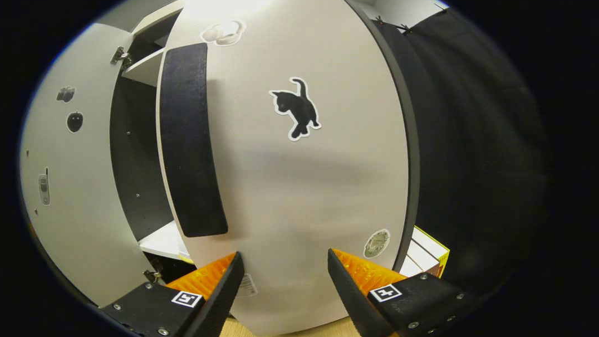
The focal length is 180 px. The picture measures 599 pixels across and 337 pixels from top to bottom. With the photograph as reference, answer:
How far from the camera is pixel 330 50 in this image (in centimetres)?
14.0

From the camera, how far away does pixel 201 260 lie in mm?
126

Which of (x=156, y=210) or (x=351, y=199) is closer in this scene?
(x=351, y=199)

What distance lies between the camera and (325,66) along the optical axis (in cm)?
14.1

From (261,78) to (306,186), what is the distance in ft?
0.364

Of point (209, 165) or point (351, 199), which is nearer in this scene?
point (209, 165)

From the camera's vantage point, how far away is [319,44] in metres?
0.137

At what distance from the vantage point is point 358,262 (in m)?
0.112

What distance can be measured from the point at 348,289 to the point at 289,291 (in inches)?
4.39

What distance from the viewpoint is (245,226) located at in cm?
13.6

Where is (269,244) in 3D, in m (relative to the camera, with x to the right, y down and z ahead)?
(-0.026, 0.078, 0.143)

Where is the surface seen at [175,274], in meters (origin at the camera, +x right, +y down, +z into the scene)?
(-0.311, 0.317, 0.288)

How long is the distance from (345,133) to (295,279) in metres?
0.177

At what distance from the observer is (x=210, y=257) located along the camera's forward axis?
128mm

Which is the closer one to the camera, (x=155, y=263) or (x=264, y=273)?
(x=264, y=273)

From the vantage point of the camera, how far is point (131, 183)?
0.245 metres

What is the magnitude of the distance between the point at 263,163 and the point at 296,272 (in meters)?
0.132

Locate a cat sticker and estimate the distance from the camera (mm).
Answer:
(298,107), 138 mm
